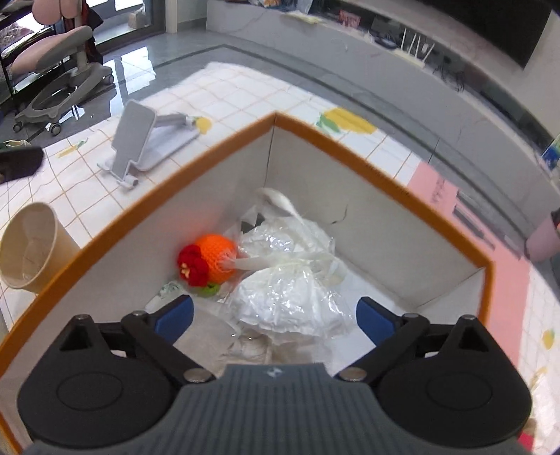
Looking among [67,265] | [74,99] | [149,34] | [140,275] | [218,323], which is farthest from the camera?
[149,34]

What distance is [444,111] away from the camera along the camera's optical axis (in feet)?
3.782

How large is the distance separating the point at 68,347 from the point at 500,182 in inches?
69.19

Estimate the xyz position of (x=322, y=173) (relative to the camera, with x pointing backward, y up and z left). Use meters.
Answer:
(-0.207, 0.043, -0.034)

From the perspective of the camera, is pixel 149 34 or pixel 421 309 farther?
pixel 149 34

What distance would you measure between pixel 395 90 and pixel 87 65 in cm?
177.8

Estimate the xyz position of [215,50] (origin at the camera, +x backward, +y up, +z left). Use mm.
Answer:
(-1466, 1200, 427)

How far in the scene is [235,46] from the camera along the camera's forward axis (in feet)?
5.016

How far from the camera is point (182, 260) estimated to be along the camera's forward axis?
0.196 meters

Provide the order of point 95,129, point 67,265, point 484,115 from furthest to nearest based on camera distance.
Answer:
point 484,115 > point 95,129 > point 67,265

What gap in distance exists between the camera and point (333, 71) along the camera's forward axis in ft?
4.727

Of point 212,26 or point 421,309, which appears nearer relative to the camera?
point 421,309

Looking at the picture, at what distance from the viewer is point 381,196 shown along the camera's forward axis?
0.187 m

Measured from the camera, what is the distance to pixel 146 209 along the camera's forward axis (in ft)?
0.457

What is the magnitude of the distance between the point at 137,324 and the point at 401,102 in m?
1.622

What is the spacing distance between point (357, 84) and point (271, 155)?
151.1cm

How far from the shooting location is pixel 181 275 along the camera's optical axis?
7.76 inches

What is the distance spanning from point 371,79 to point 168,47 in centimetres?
140.6

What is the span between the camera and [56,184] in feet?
0.831

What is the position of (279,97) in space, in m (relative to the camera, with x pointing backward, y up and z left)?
(-0.408, 0.217, 0.000)

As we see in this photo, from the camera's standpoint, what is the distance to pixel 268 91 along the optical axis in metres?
0.414

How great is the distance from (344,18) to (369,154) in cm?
164.4

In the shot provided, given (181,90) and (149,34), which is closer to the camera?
(181,90)
